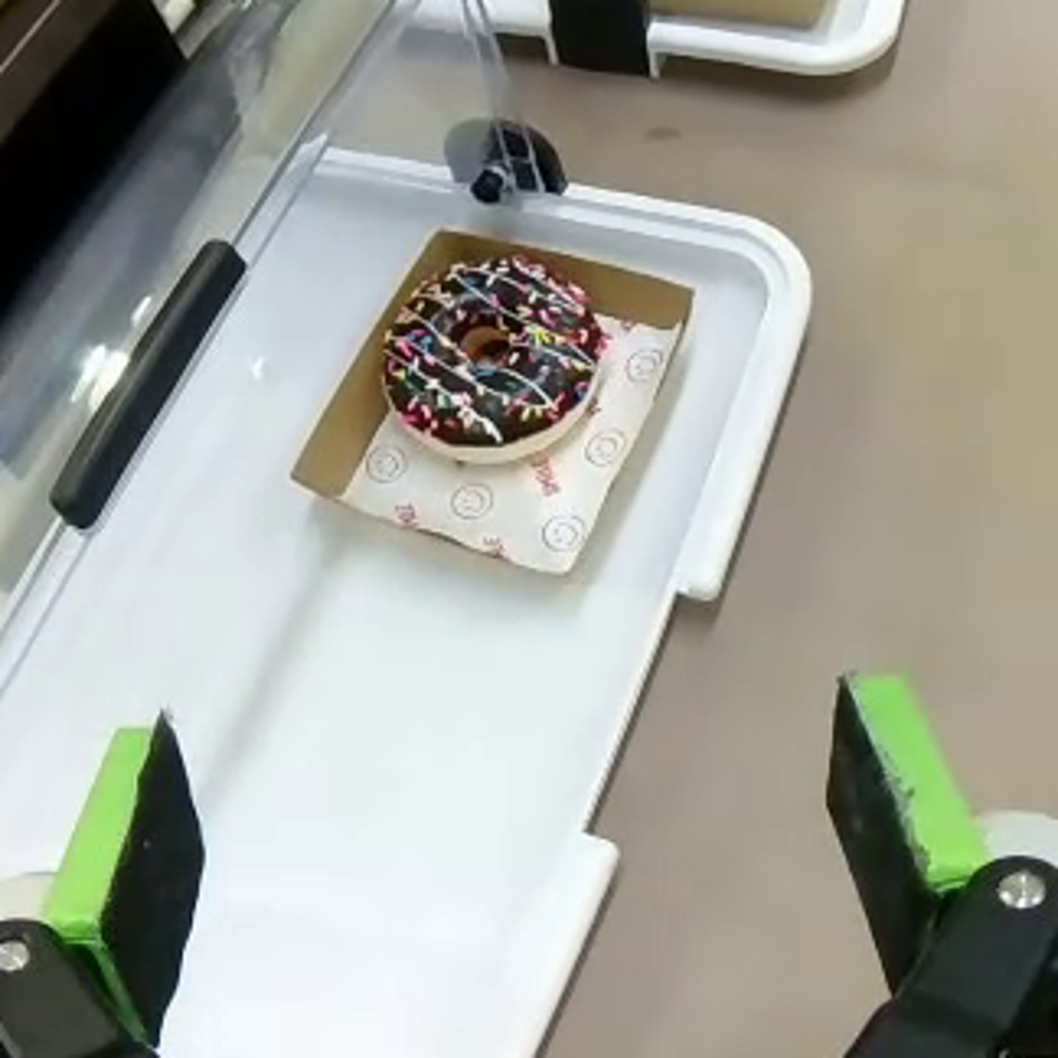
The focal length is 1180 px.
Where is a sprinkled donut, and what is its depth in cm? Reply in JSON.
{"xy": [494, 347], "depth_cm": 49.9}
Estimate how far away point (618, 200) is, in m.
0.546
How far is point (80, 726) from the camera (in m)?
0.473
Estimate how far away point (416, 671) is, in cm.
46.1
